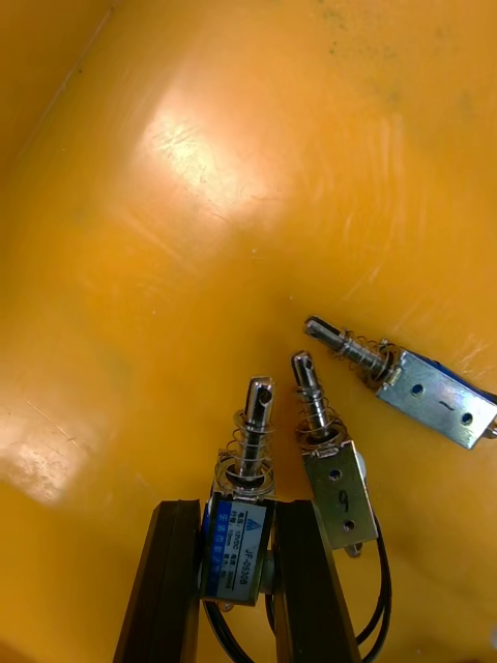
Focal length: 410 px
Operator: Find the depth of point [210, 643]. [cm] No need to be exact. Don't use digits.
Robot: thirteen centimetres
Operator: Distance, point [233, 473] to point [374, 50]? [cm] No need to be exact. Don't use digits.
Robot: eleven centimetres
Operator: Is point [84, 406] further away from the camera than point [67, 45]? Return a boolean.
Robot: true
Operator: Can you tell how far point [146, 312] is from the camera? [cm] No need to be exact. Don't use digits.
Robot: eleven centimetres
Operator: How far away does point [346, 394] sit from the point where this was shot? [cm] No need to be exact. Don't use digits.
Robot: eleven centimetres
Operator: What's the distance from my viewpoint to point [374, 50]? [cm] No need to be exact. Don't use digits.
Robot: ten centimetres
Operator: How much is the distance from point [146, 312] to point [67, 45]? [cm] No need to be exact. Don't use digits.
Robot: seven centimetres
